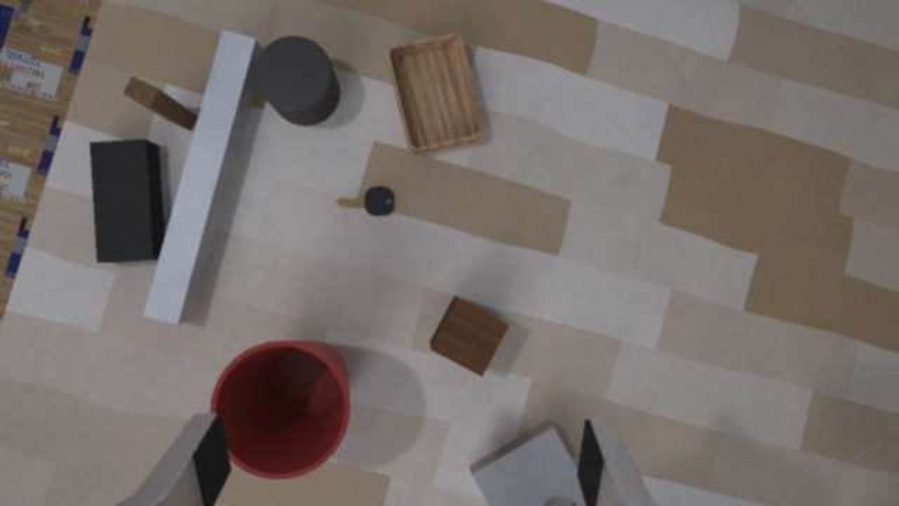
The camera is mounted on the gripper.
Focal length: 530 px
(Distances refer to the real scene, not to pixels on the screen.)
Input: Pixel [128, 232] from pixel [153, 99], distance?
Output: 0.09 metres.
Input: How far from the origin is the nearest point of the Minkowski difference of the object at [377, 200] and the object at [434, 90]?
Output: 0.03 metres.
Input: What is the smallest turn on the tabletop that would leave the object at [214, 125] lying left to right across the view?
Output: 76°.
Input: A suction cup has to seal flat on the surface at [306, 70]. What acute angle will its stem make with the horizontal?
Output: 90°.
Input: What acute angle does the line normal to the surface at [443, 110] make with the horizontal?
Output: 90°.
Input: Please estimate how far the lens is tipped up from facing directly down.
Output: 4°.
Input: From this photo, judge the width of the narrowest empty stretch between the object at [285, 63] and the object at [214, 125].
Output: 0.01 metres.
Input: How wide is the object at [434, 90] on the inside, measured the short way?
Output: 0.05 metres.
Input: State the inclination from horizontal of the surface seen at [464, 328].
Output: 0°.
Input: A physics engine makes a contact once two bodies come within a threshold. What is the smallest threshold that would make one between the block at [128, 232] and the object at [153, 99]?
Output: 0.02 metres.
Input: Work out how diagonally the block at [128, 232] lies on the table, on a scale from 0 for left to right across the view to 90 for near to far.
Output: 85°.
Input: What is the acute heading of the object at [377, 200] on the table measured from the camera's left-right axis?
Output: 1°.
